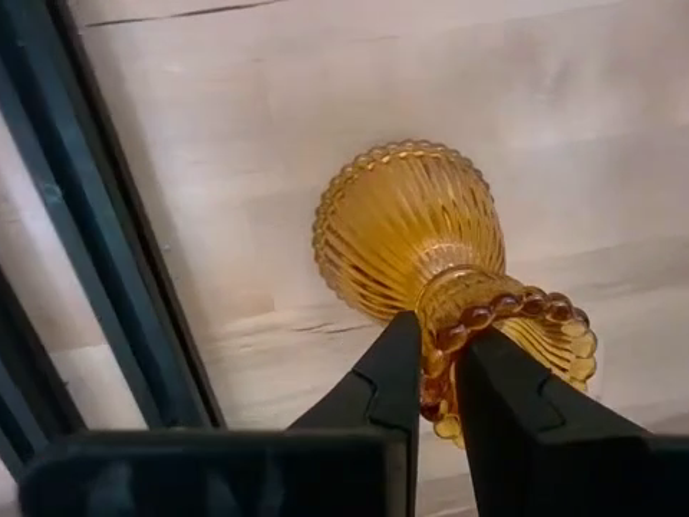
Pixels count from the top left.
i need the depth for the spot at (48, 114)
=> Roughly 14.2 centimetres.
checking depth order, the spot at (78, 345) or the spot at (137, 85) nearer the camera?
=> Pretty sure it's the spot at (137, 85).
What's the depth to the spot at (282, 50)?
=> The spot at (282, 50) sits about 15.0 centimetres away.
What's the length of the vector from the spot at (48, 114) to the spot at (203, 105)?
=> Around 4.2 centimetres, point to point.
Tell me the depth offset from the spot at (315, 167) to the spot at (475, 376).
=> That's about -8.3 centimetres.
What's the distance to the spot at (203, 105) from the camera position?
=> Roughly 15.6 centimetres.
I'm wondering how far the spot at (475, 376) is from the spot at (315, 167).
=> Estimated: 10.4 centimetres.
